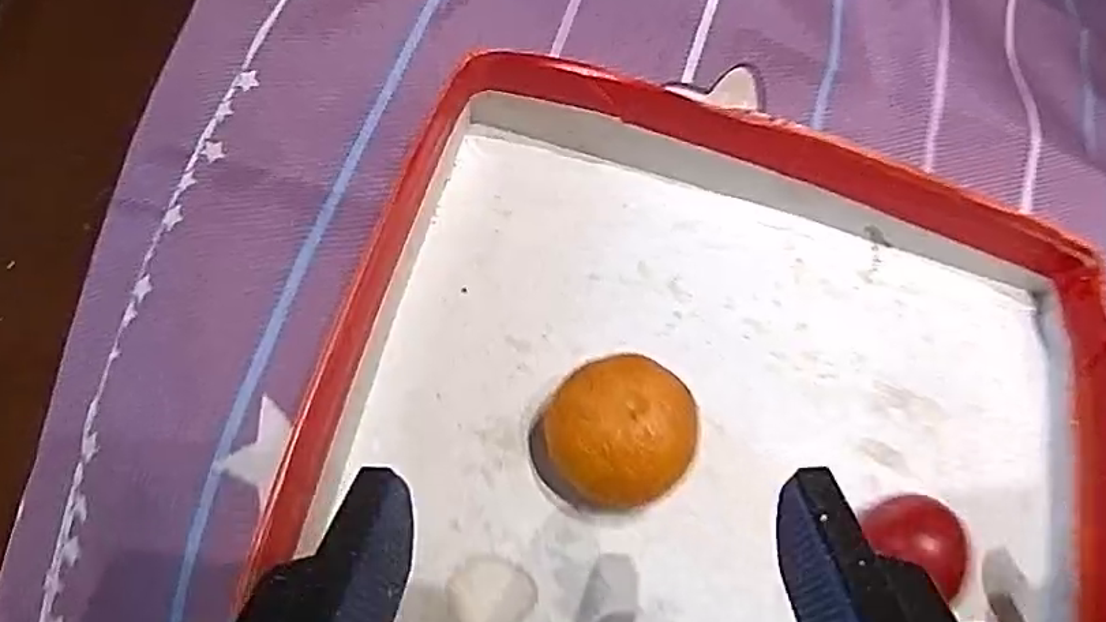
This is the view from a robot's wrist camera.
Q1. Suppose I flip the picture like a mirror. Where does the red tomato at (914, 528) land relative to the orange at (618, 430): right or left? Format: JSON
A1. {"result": "left"}

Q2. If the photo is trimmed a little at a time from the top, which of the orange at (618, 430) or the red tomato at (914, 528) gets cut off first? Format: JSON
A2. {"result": "the orange"}

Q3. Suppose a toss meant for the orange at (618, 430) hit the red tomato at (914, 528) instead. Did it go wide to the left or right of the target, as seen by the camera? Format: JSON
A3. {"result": "right"}

